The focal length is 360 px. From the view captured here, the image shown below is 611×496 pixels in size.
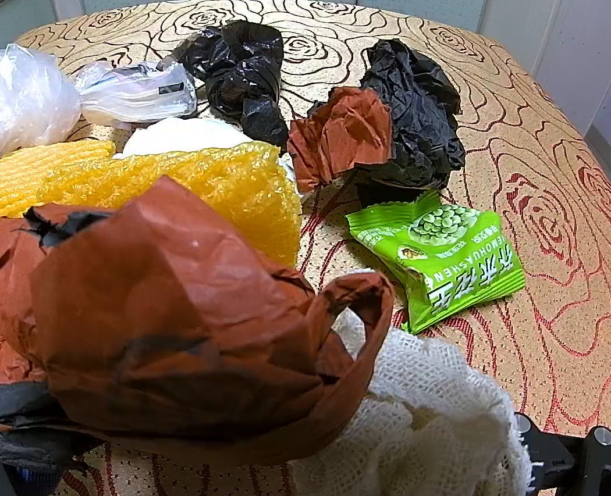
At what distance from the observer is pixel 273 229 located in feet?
0.311

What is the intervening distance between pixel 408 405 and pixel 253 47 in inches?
7.15

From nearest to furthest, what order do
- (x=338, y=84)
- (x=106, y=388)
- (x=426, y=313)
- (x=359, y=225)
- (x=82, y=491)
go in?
1. (x=106, y=388)
2. (x=82, y=491)
3. (x=426, y=313)
4. (x=359, y=225)
5. (x=338, y=84)

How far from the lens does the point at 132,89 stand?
0.513 ft

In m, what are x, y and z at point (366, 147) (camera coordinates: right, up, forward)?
(0.022, 0.035, 0.120)

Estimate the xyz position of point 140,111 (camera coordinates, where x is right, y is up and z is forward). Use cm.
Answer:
(-8.2, 7.0, 15.9)

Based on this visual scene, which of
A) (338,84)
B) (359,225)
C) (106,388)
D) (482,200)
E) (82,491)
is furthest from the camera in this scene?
(338,84)

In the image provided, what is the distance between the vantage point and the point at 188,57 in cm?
17.4

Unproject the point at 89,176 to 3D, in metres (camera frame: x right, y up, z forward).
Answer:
(-0.064, 0.022, 0.092)

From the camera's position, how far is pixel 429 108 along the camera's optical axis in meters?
0.137

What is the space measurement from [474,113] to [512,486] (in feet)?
0.768

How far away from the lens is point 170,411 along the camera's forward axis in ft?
0.164

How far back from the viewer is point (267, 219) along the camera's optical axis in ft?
0.307

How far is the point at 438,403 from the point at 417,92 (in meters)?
0.120

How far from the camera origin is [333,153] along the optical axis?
123mm

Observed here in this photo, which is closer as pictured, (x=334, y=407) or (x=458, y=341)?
(x=334, y=407)

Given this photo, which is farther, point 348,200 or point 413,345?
point 348,200

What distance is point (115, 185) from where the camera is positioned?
91 mm

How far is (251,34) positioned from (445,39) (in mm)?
256

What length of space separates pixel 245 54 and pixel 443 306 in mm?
154

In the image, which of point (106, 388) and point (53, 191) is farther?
point (53, 191)

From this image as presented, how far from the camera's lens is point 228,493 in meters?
0.086

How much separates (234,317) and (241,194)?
4.6 cm
